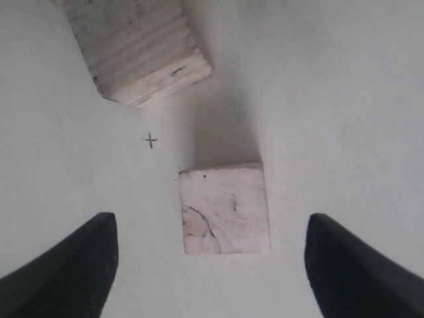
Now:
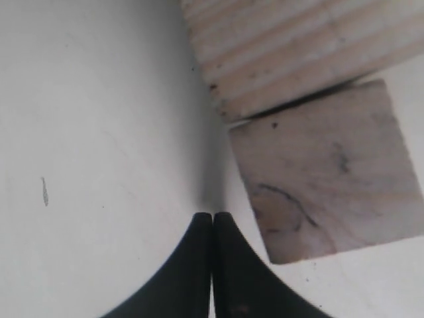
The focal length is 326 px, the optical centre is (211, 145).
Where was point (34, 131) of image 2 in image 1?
out of view
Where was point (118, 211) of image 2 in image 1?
[50, 149]
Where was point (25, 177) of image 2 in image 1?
out of view
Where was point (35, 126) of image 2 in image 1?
out of view
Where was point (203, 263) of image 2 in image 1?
on the gripper
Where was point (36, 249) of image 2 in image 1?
out of view
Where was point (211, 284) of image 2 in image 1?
on the gripper
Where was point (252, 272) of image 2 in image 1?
on the gripper
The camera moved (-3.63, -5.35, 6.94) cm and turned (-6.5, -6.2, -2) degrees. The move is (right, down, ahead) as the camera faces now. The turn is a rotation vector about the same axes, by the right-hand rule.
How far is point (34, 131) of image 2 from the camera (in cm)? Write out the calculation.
In image 1: out of view, so can't triangulate
Depth by eye ≈ 15.2 cm
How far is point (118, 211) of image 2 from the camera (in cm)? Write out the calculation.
In image 1: (50, 149)
Lens distortion: small
Corrected for the turn = (50, 149) rotated by (6.5, 6.2, 2) degrees = (92, 108)
Parallax in y = 108 − 211 = -103 px
Pixels from centre = 108 − 145 = -37 px
Depth = (focal length × move down − pixels from centre × move ahead) / parallax = (326 × (-5.35) − (-37) × 6.94) / (-103) = (-1744.1 − (-256.78)) / (-103) = -1487.32 / (-103) = 14.4 cm
